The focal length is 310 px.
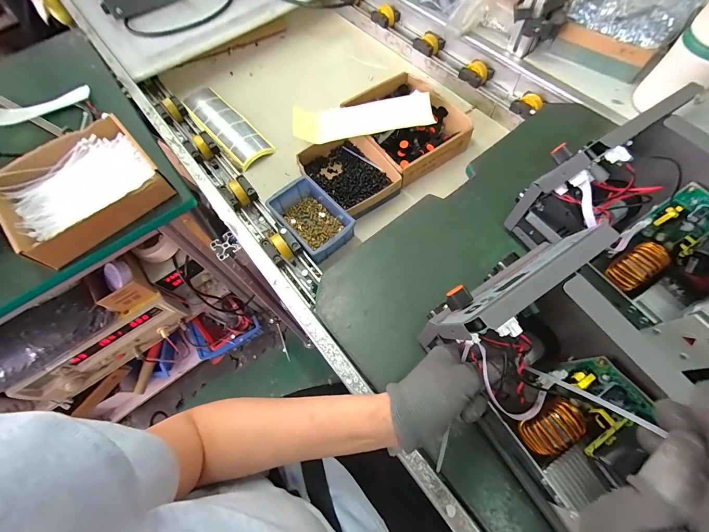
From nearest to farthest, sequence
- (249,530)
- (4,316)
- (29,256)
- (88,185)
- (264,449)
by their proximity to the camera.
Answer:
(249,530) → (264,449) → (29,256) → (4,316) → (88,185)

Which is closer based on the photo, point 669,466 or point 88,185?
point 669,466

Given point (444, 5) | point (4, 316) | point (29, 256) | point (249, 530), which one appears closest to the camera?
point (249, 530)

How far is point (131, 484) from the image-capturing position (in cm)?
15.7

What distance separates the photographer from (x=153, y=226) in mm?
506

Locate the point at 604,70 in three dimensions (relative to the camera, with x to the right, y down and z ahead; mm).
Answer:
(480, -375, 589)

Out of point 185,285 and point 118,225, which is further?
point 185,285

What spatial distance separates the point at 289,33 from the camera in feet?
2.793

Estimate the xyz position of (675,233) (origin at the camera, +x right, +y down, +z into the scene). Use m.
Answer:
(0.345, -0.035, 0.330)

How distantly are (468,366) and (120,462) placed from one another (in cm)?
25.3

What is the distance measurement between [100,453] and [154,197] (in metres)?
0.446

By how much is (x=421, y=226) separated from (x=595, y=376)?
10.35 inches

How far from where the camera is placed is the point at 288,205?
57.0 centimetres

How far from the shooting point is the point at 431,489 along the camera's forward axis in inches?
12.97

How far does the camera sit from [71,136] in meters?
0.506

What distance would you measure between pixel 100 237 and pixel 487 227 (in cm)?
59.9

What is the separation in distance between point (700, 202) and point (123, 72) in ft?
3.267

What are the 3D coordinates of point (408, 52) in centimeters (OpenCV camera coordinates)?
(13.0, -51.8, 74.3)

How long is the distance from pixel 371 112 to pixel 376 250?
0.361m

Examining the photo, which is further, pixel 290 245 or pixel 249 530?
pixel 290 245

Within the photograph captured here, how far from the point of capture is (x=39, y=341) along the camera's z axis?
1.978ft

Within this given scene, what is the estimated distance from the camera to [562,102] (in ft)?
1.903

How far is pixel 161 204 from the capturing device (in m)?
0.509
